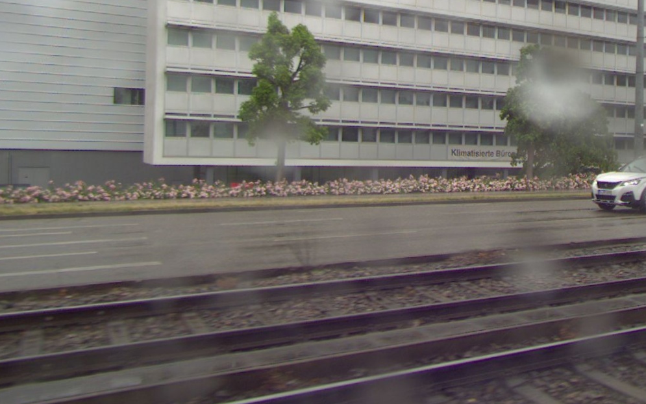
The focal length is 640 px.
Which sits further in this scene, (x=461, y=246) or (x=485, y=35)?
(x=485, y=35)

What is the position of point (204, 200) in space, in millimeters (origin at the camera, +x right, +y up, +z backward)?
(-3439, 79, -19820)

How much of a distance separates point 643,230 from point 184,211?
10.4 metres

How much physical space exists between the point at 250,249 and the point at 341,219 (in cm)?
415

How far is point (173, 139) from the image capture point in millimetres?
51390

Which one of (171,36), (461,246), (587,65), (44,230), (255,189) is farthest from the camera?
(587,65)

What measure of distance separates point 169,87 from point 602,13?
45.5 metres

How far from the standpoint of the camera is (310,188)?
84.3 feet

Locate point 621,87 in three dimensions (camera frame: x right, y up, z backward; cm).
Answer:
(3324, 1213, -6679)

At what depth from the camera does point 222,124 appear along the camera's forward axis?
173 feet

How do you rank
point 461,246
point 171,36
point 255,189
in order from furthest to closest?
point 171,36
point 255,189
point 461,246

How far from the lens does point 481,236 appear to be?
36.3 ft

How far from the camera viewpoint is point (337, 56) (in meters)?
55.3

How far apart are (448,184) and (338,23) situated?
31534 millimetres

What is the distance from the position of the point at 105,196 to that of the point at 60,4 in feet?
165

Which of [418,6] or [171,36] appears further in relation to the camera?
[418,6]

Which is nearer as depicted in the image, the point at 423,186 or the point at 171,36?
the point at 423,186

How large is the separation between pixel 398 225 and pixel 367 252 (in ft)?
13.2

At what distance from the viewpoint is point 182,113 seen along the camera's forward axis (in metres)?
51.4

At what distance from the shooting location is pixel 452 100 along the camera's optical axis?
59367 millimetres

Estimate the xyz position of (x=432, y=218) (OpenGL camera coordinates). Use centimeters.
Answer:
(242, -36, -1398)

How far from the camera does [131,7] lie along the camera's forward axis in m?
65.4

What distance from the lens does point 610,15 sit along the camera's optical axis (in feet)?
215
